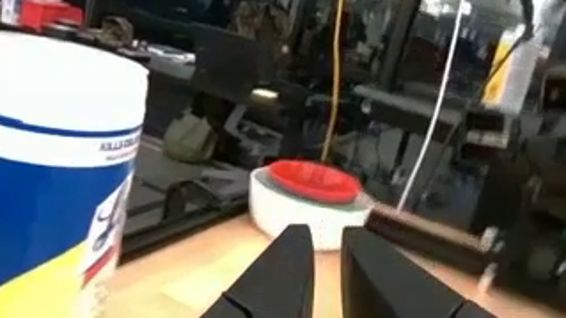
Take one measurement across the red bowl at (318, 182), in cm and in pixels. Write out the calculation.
Actual span ~ 12.0 cm
Edges: (268, 170), (359, 193)
Span in pixels = sqrt((359 - 268)**2 + (193 - 170)**2) = 94 px
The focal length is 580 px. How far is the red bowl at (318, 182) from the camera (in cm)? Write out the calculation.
Depth = focal length * actual span / span in pixels = 580 * 12.0 / 94 = 74.0 cm
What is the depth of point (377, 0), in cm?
357.8
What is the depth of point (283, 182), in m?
0.715
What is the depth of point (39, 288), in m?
0.307
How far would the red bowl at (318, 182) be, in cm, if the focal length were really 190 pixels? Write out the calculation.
Depth = focal length * actual span / span in pixels = 190 * 12.0 / 94 = 24.3 cm
